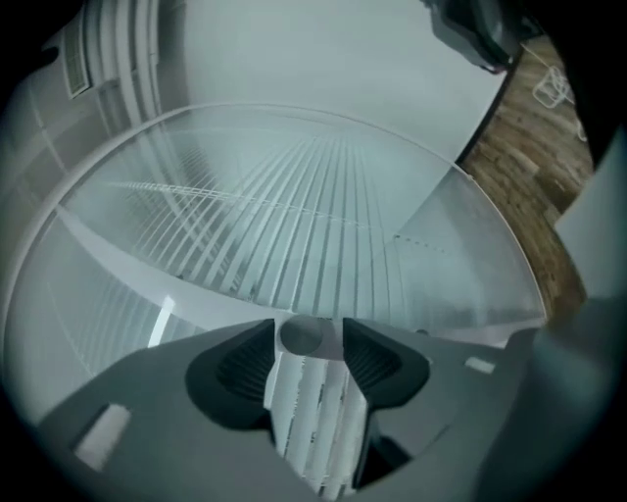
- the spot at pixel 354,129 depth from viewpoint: 546 millimeters
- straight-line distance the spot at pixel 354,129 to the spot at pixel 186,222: 723 millimeters
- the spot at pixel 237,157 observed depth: 285 millimeters
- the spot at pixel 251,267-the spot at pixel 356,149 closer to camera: The spot at pixel 251,267
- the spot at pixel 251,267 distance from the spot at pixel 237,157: 285 millimeters
